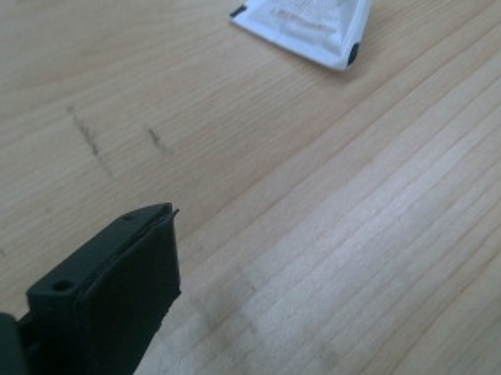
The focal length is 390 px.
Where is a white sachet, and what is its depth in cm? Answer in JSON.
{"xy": [310, 18], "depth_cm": 17.0}
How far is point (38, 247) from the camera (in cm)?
13.3
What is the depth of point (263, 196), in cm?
14.0
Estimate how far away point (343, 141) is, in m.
0.15
